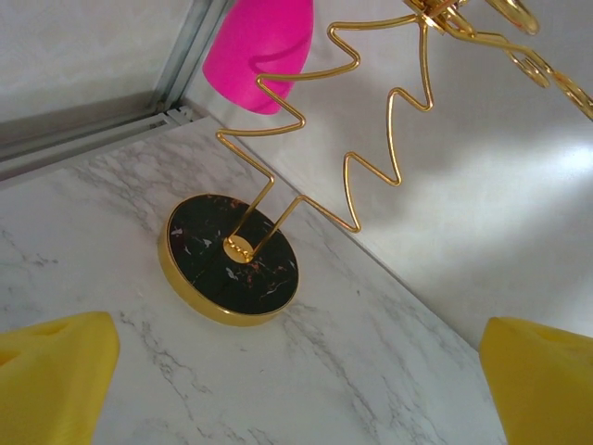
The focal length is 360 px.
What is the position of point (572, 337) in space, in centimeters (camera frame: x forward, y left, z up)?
(7.6, -5.9, -2.5)

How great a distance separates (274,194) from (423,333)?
293 millimetres

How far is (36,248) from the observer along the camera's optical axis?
28.4cm

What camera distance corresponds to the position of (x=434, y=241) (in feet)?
1.71

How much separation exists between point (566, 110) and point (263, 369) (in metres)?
0.42

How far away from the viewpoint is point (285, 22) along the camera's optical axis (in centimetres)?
28.2

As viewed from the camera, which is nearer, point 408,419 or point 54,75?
point 54,75

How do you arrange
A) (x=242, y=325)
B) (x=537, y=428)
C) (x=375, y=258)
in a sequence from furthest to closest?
(x=375, y=258)
(x=242, y=325)
(x=537, y=428)

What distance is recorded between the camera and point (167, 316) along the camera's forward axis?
31.2 centimetres

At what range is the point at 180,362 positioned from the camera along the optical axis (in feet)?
0.96

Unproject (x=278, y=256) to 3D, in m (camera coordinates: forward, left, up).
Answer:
(0.411, 0.019, -0.040)

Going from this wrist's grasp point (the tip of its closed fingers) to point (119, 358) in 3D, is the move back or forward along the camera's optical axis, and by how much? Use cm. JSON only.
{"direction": "forward", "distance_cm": 17.4}

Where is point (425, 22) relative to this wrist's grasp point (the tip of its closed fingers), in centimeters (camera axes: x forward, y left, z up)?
(13.2, -8.2, 15.5)

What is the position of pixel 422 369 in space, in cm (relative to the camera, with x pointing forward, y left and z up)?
(46.3, -16.4, -19.1)

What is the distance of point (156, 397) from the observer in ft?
0.87

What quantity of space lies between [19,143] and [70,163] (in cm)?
5.8

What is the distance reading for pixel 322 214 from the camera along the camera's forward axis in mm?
563

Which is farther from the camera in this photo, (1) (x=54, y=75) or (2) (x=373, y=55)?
(2) (x=373, y=55)

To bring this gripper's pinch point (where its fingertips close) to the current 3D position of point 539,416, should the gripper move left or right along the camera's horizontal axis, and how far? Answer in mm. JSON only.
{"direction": "right", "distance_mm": 48}

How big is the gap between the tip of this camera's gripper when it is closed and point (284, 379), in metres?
0.27

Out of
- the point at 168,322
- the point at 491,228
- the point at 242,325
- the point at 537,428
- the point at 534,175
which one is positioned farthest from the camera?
the point at 491,228

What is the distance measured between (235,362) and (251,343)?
27 mm

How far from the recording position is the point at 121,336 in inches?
11.00

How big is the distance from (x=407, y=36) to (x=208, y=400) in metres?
0.43

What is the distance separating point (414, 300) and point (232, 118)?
0.40 m

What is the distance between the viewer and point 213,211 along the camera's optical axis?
15.61 inches
